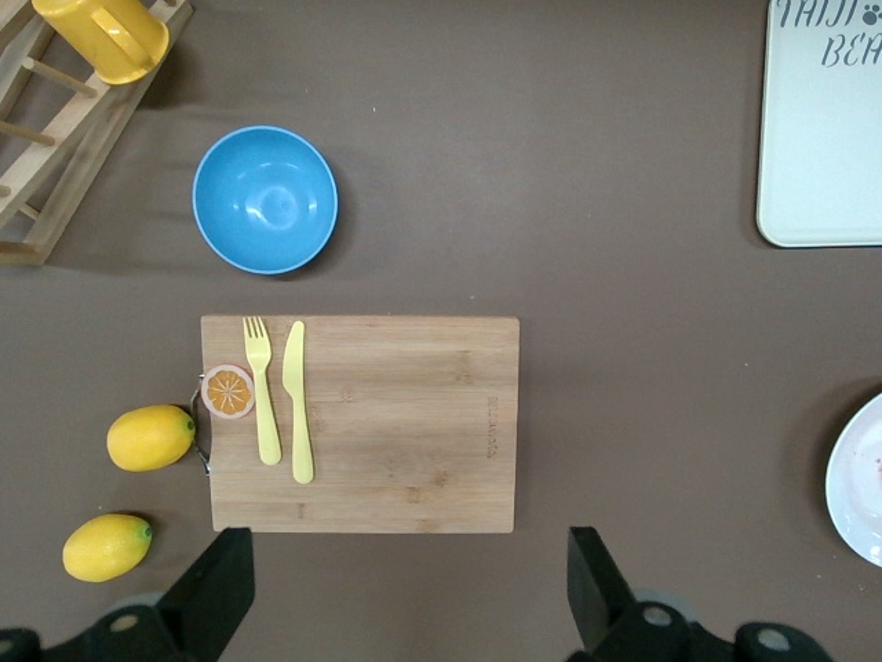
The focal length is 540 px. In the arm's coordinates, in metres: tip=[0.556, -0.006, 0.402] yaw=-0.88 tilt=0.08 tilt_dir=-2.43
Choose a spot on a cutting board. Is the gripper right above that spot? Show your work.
Cutting board: pixel (411, 396)
Spot straight below the gripper: (434, 332)
Error right in the image ≈ -0.026 m
Error up in the image ≈ -0.067 m
Image right, in the arm's axes = (cos(yaw), sin(yaw)) = (cos(-0.88), sin(-0.88)) = (0.637, -0.771)
Image up, in the arm's axes = (-sin(yaw), cos(yaw)) = (0.771, 0.637)
Move = error right × image right + error up × image up = -0.026 × (0.637, -0.771) + (-0.067) × (0.771, 0.637) = (-0.068, -0.023) m
Target = tip + move = (0.556, -0.006) + (-0.068, -0.023) = (0.488, -0.029) m
Distance to move = √((-0.068)² + (-0.023)²) = 0.072 m
Lined up (within 0.02 m)? 0.072 ≥ 0.02, so no
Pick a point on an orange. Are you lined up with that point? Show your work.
Orange: pixel (228, 386)
Spot straight below the gripper: (434, 332)
Error right in the image ≈ -0.217 m
Error up in the image ≈ -0.050 m
Image right, in the arm's axes = (cos(yaw), sin(yaw)) = (cos(-0.88), sin(-0.88)) = (0.637, -0.771)
Image up, in the arm's axes = (-sin(yaw), cos(yaw)) = (0.771, 0.637)
Move = error right × image right + error up × image up = -0.217 × (0.637, -0.771) + (-0.050) × (0.771, 0.637) = (-0.177, 0.135) m
Target = tip + move = (0.556, -0.006) + (-0.177, 0.135) = (0.379, 0.129) m
Distance to move = √((-0.177)² + 0.135²) = 0.223 m
Lined up (within 0.02 m)? 0.223 ≥ 0.02, so no
